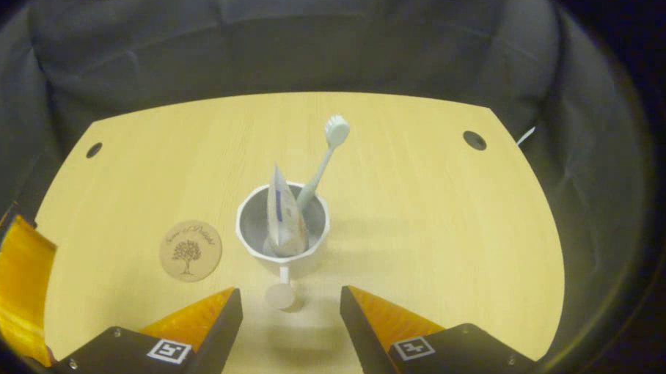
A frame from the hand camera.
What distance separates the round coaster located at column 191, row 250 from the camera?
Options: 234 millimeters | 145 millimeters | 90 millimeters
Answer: 234 millimeters
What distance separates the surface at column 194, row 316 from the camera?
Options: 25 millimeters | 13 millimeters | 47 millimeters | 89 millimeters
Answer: 89 millimeters
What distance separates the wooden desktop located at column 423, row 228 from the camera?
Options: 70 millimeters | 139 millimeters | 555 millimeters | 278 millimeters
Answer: 278 millimeters
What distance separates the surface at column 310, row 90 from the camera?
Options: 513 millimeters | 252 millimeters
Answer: 513 millimeters
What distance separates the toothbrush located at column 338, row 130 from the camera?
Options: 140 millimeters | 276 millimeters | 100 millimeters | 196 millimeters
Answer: 140 millimeters
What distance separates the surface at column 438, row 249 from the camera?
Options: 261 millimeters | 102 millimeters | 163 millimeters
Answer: 261 millimeters
